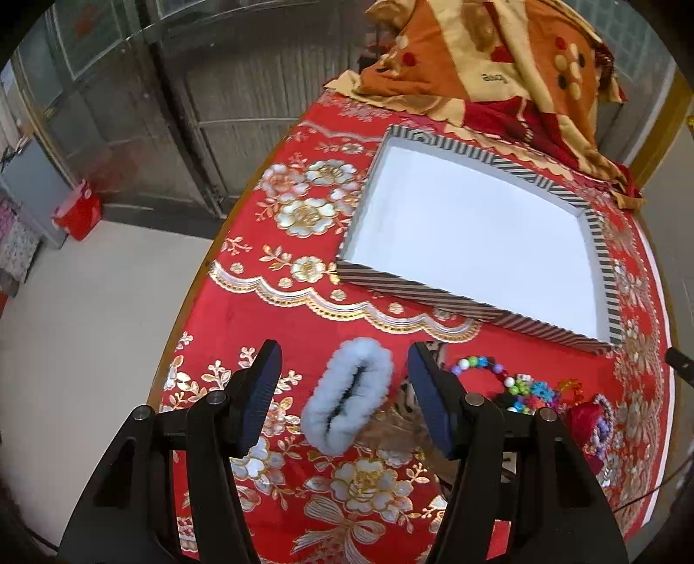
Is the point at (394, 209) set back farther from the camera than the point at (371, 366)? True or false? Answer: True.
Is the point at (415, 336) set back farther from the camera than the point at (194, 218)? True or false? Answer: False.
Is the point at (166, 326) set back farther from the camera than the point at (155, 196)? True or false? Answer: False.
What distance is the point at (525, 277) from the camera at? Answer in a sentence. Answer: The distance from the camera to the point at (525, 277) is 24.3cm.
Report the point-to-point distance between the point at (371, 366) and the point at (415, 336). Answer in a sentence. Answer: Measured in 3D, the distance from the point at (371, 366) to the point at (415, 336) is 7.1cm.
